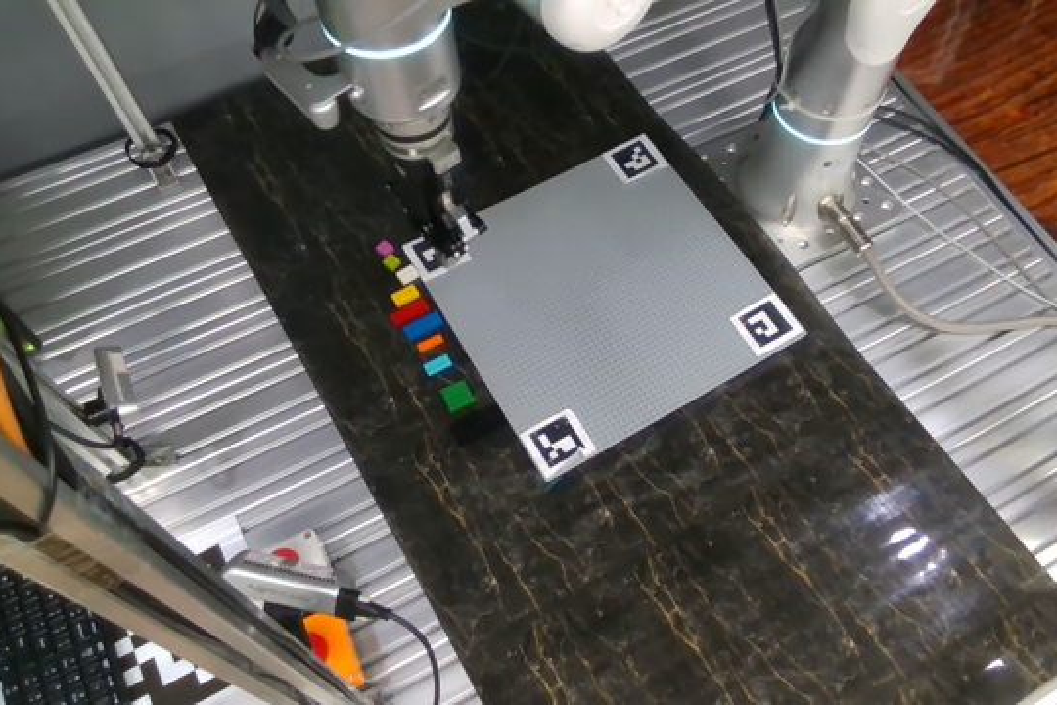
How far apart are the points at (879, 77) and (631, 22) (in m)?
0.455
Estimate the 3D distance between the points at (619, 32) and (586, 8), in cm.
4.5
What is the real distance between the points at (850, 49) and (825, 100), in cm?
8.0
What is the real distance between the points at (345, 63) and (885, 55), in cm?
57.9
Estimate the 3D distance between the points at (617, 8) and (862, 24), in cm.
38.2
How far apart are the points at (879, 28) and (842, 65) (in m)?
0.065
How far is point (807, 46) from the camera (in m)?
0.991
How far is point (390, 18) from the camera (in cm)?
65.8
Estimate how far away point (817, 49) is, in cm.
98.0
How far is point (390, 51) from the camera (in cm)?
68.3
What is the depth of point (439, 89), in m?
0.736
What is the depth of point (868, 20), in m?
0.900
